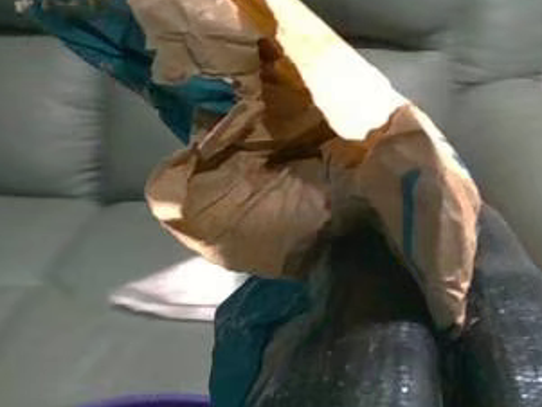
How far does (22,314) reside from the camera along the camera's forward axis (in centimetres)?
84.2

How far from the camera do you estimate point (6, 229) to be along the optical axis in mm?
982

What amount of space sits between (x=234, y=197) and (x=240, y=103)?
1.1 cm

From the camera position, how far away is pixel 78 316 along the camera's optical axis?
0.834m

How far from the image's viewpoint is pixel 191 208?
0.089 metres

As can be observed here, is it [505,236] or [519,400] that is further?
[505,236]

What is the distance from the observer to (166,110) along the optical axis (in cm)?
9.6

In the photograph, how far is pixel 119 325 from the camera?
2.688 ft

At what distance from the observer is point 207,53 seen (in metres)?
0.087

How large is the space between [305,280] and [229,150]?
0.018 meters

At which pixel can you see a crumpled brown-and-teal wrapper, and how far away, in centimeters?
[260,117], 8.7 centimeters

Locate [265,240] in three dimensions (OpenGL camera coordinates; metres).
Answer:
(0.000, -0.004, -0.086)

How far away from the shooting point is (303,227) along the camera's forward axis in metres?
0.085

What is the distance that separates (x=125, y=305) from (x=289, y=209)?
2.593ft

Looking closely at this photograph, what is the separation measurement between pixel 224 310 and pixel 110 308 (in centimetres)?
76.6

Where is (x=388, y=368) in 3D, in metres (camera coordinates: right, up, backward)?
(0.010, -0.013, -0.059)
